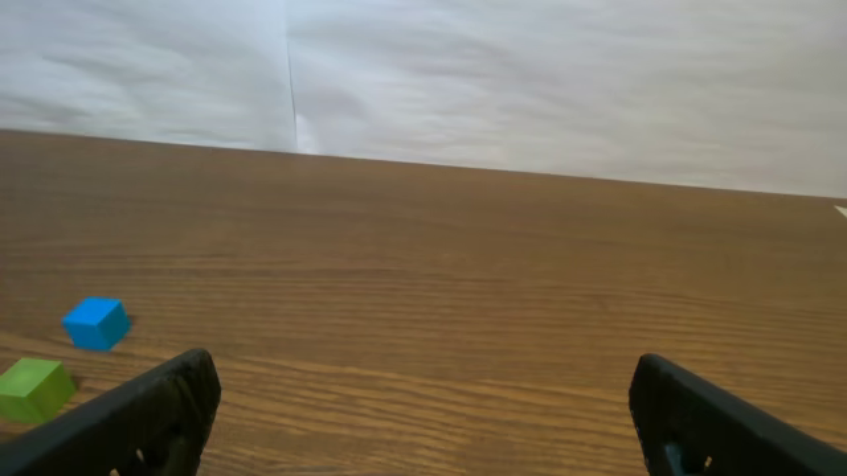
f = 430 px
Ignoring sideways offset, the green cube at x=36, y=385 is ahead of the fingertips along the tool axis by 0.107 meters.
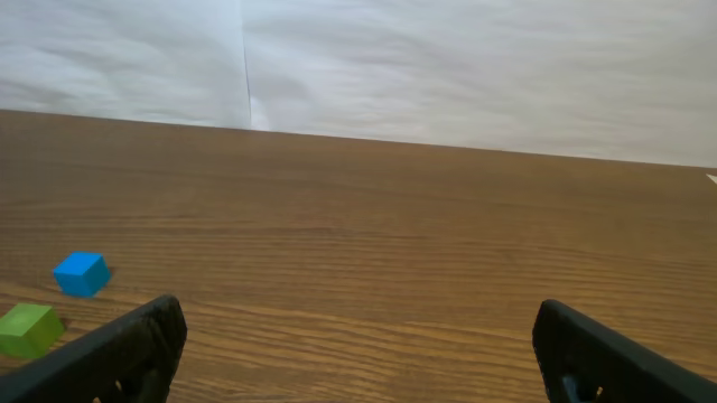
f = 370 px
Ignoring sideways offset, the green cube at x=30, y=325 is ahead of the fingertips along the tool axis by 0.108 meters.
